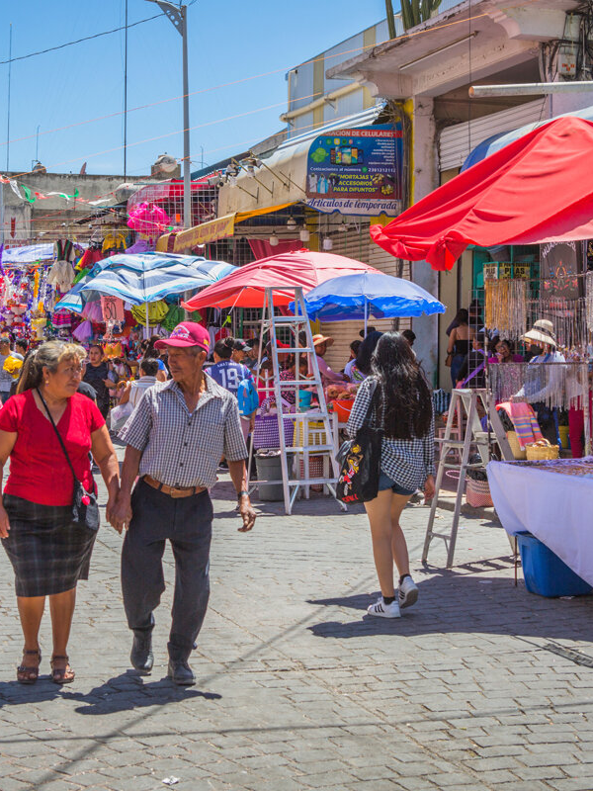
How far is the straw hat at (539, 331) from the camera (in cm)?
975.8
